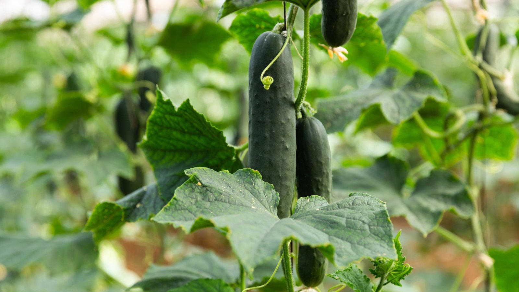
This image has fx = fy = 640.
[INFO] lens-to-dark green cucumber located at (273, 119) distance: 513 millimeters
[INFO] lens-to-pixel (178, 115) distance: 587 millimeters
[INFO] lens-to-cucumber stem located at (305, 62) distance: 515 millimeters
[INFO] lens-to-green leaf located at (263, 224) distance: 449 millimeters
